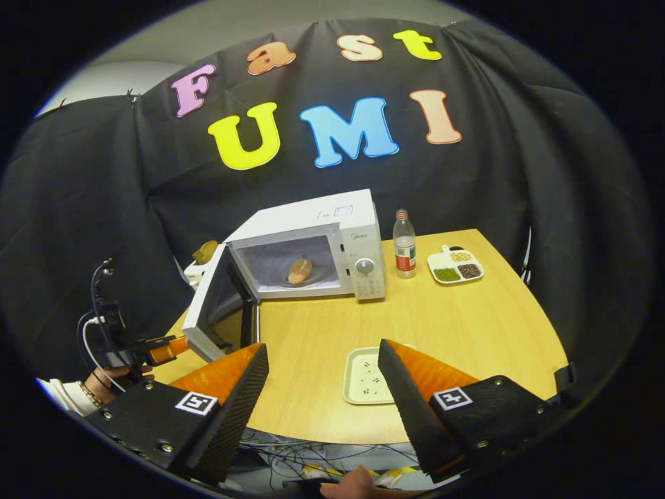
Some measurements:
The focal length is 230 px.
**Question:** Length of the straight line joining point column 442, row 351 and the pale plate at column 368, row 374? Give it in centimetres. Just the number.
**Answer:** 16.5

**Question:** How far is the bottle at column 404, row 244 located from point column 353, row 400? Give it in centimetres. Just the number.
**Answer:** 45.5

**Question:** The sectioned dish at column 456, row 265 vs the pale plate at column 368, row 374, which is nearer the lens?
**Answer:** pale plate

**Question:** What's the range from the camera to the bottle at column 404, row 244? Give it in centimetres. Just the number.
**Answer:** 58.2

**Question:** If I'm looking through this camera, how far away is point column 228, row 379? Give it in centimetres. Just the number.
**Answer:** 8.8

